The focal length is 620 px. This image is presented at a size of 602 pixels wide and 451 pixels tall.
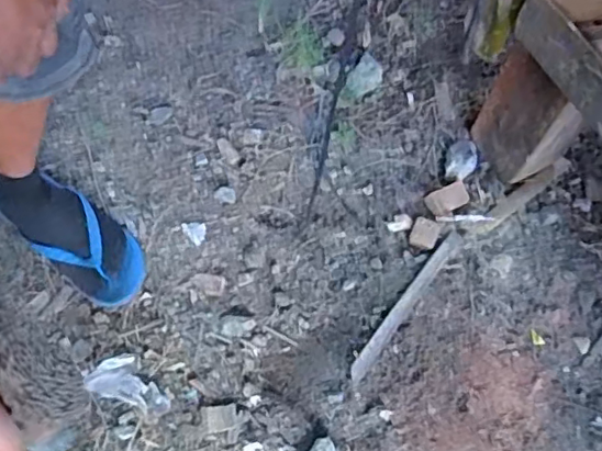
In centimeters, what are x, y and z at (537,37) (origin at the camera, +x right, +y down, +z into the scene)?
(27.0, -21.1, 74.0)

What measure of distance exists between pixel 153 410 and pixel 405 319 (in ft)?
1.23

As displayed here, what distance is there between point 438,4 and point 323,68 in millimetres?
269

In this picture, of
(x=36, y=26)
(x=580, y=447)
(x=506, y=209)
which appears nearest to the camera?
(x=36, y=26)

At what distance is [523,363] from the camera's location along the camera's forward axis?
2.884ft

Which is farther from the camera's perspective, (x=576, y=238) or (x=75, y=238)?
(x=576, y=238)

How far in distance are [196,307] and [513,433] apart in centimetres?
47.4

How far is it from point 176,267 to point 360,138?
36.5 centimetres

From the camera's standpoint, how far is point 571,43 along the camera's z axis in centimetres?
69.9

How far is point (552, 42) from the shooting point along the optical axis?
72.0 cm

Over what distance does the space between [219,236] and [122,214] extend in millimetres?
147

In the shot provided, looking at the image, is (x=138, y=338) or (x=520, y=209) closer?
(x=138, y=338)

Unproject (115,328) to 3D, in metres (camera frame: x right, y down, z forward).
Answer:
(-0.256, 0.144, 0.850)

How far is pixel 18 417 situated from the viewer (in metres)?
0.41

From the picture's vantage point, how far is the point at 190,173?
97.2cm

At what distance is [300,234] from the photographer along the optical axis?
3.104 ft

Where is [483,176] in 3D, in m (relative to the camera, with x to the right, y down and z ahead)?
(0.293, -0.076, 1.017)

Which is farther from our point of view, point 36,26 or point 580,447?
point 580,447

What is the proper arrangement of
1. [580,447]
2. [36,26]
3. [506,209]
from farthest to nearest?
[506,209]
[580,447]
[36,26]

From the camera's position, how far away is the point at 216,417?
0.82 metres

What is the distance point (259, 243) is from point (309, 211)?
0.09 m

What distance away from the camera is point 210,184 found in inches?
38.01

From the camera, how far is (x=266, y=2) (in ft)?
3.52
